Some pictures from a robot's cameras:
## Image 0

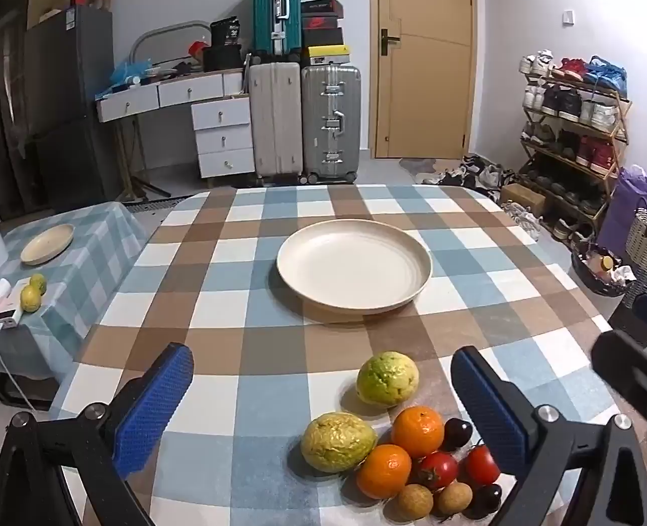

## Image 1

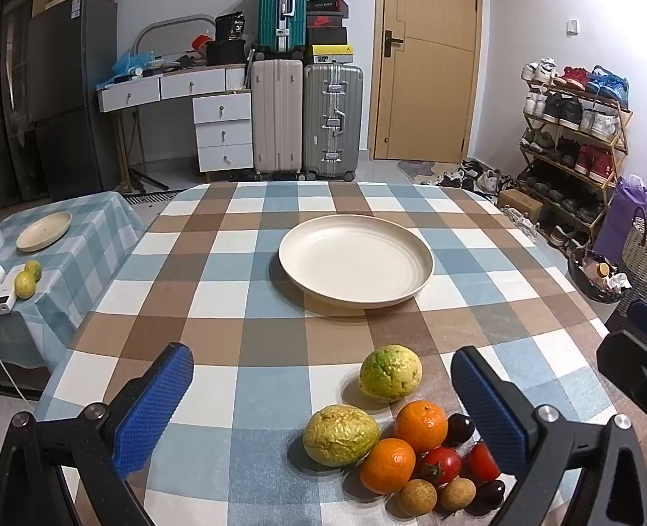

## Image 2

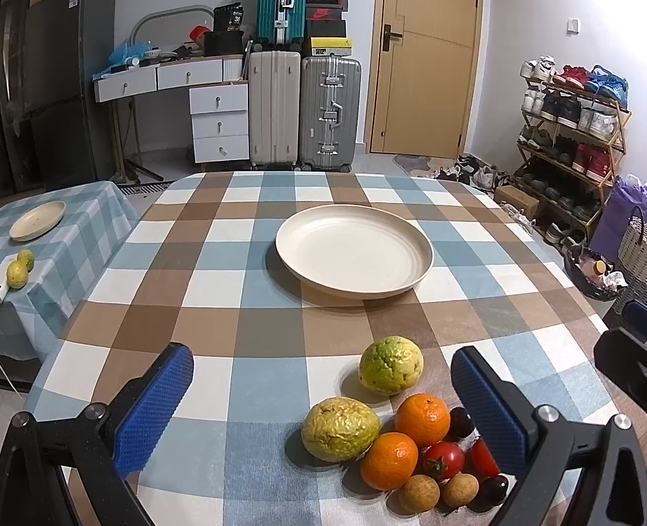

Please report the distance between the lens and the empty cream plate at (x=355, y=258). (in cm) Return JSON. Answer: {"value_cm": 39.5}
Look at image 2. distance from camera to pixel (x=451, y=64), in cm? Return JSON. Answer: {"value_cm": 203.1}
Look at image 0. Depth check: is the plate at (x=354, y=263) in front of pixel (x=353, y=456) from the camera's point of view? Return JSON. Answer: {"value": false}
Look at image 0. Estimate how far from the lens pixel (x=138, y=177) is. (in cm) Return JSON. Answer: {"value_cm": 197.9}
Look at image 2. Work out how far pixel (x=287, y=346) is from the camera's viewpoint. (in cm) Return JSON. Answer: {"value_cm": 28.0}
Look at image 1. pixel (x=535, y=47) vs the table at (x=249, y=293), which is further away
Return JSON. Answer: {"value": "pixel (x=535, y=47)"}
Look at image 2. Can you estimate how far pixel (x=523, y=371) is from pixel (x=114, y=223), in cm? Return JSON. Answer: {"value_cm": 105.9}
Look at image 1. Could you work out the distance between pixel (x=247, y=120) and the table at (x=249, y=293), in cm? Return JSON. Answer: {"value_cm": 159.5}
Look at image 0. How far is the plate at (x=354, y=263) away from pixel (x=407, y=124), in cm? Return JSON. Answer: {"value_cm": 230.2}
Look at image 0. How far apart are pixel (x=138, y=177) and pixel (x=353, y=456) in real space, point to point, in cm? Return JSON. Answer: {"value_cm": 241.5}
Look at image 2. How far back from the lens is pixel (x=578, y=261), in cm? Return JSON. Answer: {"value_cm": 75.0}
